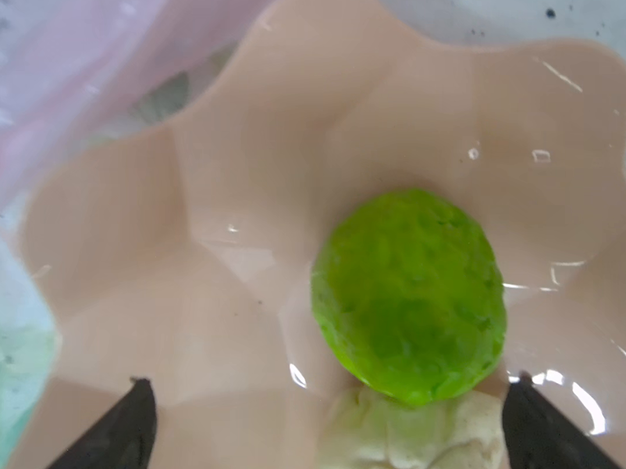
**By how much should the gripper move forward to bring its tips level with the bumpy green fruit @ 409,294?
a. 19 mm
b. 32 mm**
b.

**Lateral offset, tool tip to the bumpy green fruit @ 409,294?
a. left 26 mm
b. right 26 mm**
b.

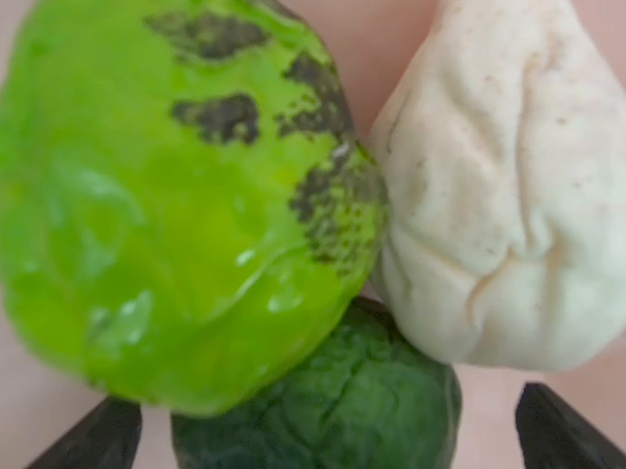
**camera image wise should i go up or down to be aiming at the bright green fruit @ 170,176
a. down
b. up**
b.

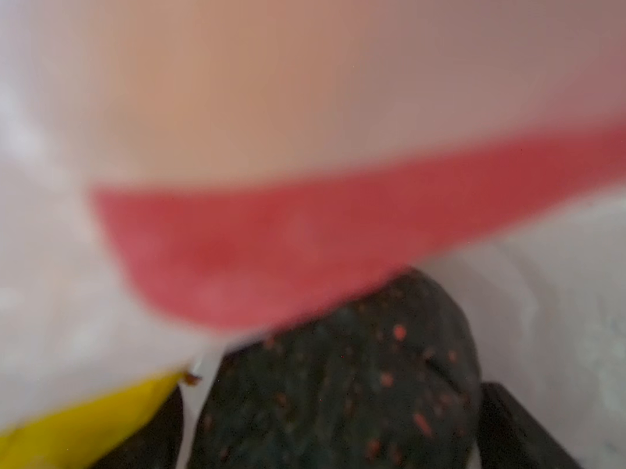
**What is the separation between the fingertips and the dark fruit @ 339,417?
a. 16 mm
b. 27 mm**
b.

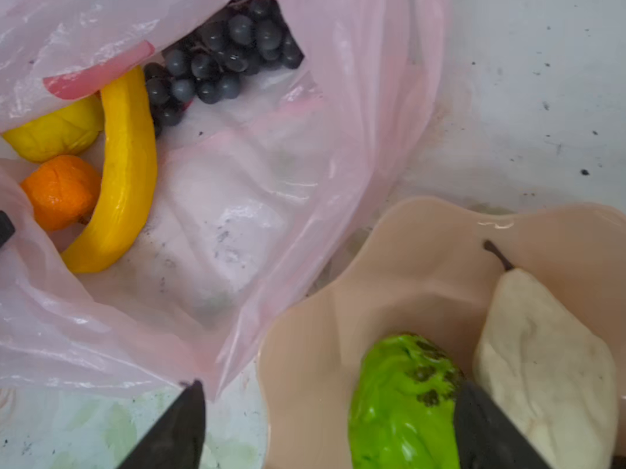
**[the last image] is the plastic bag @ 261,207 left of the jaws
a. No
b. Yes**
b.

